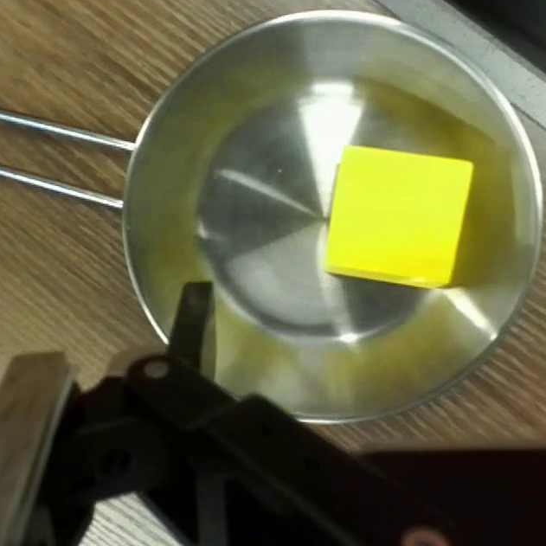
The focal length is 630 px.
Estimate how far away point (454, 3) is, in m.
0.85
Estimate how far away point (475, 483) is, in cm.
8.9
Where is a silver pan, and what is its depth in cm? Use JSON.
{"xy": [268, 260], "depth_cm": 23.5}
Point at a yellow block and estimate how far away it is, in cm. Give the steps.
Position in the image: (400, 215)
Edge pixels: (332, 207), (462, 227)
Size in the image = √((462 − 332)² + (227 − 207)²) = 132 px
Real size ≈ 4.2 cm
Depth = focal length × real size / size in the image = 630 × 4.2 / 132 = 20.0 cm
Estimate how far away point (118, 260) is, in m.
0.24
